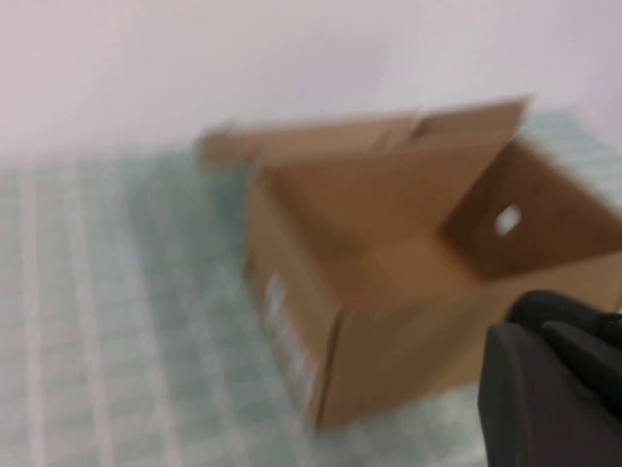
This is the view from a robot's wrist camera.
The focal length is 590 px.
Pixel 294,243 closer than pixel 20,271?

Yes.

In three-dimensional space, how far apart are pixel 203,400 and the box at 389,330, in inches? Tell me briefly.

Measured in 3D, the distance from pixel 203,400 to the box at 389,330 is 6.7 inches.

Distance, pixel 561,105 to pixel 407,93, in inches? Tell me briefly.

The real-world distance between pixel 561,105 and pixel 407,93 is approximately 12.2 inches.

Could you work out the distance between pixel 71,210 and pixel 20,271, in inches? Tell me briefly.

The direct distance between pixel 71,210 and pixel 20,271 works out to 4.2 inches.

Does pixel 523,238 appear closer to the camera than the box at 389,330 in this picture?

No.

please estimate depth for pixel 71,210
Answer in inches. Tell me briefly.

Measured from the camera, pixel 71,210 is 26.4 inches away.

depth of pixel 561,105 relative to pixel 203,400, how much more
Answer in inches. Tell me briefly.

The difference in camera distance, pixel 561,105 minus pixel 203,400, is 21.0 inches.

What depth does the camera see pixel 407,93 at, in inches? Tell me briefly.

The distance between the lens and pixel 407,93 is 35.3 inches.

